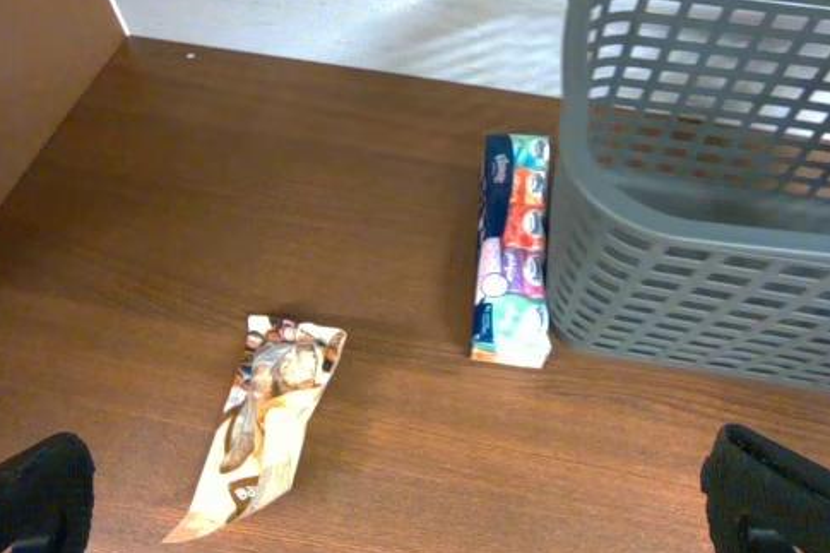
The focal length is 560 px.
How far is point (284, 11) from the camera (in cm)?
73.0
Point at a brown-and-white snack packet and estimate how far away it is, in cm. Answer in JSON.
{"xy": [291, 350], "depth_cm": 50.8}
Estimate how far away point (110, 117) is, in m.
0.724
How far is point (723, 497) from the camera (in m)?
0.092
